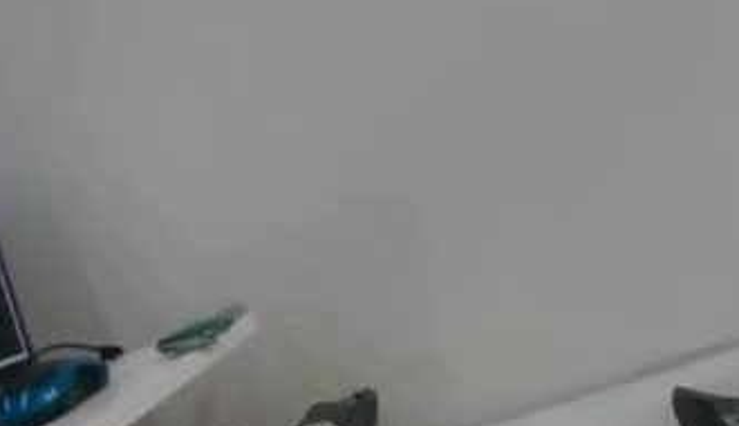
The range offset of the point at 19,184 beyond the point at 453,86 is sixteen centimetres.
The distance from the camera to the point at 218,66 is seventy-eight centimetres.
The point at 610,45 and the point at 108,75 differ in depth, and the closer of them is the point at 610,45.
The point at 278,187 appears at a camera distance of seventy-eight centimetres.
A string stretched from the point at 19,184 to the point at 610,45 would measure sixty-five centimetres.
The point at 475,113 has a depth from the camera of seventy-one centimetres.
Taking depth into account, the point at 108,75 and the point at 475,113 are thirty-nine centimetres apart.
